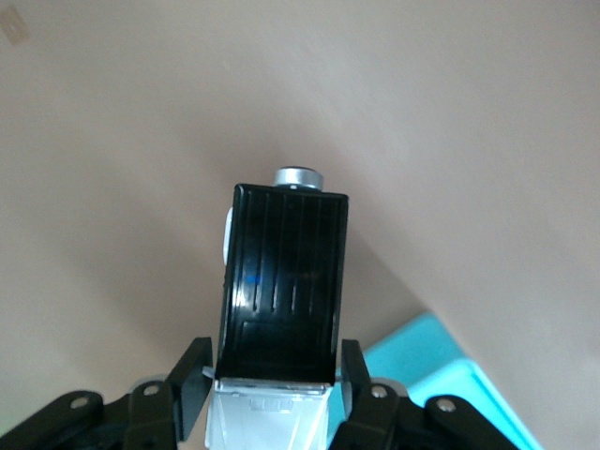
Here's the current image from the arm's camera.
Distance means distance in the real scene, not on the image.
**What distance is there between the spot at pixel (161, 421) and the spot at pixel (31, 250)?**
39.0 cm

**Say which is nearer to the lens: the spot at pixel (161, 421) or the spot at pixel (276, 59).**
the spot at pixel (161, 421)

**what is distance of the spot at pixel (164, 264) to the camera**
38.5 cm

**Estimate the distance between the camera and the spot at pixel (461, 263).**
36.5 cm

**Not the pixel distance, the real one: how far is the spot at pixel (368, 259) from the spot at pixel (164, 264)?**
21.5 cm

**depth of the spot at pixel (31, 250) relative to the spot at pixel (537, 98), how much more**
6.8 cm

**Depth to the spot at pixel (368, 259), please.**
37.0 cm

